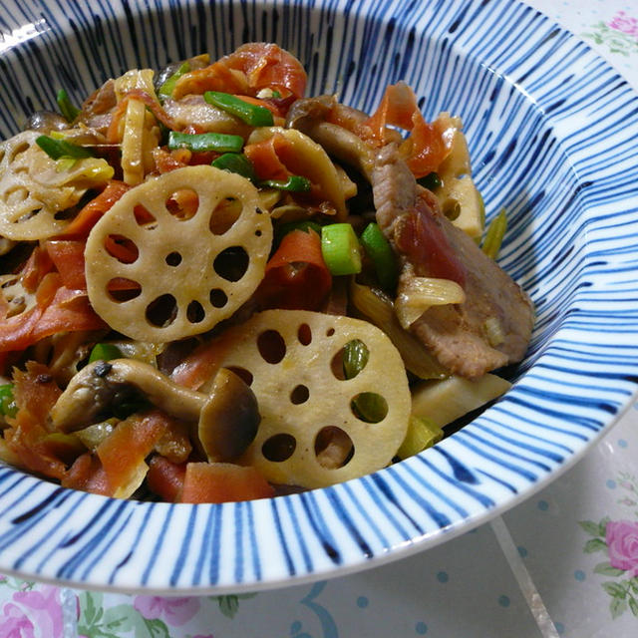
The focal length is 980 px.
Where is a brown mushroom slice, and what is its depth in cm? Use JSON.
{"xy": [177, 401], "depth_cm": 23.6}
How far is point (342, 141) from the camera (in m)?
0.280
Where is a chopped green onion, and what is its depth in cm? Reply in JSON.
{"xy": [205, 142], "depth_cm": 26.6}
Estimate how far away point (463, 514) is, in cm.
19.8
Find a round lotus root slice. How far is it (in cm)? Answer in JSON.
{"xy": [318, 396], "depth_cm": 24.3}
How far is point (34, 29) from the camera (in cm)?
34.7
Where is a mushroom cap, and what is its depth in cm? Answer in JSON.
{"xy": [228, 418], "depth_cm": 22.9}
